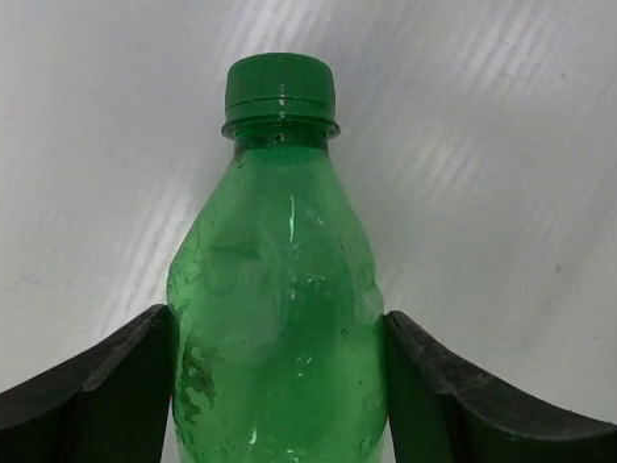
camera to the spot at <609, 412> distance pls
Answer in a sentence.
The spot at <609, 412> sits about 198 mm away.
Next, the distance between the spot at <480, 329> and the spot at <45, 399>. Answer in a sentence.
I'd say 154 mm.
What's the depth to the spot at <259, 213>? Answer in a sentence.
The camera is 131 mm from the spot at <259, 213>.
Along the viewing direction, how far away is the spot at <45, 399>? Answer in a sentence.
I'd estimate 80 mm.
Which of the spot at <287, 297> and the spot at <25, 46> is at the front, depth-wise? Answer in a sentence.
It's the spot at <287, 297>.
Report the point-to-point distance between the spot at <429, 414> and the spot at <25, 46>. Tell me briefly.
~170 mm
